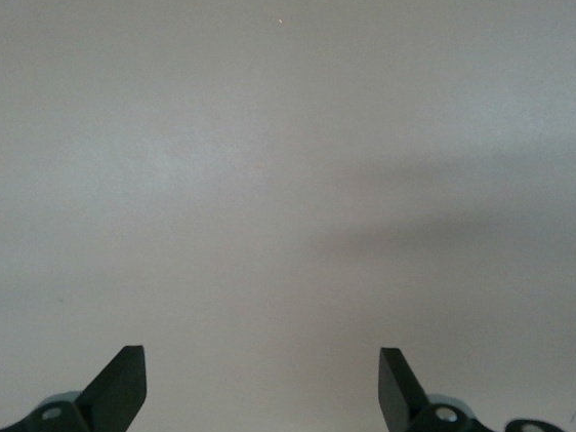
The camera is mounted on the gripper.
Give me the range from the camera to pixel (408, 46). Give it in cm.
51 cm.

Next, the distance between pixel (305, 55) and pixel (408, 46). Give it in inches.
5 in.

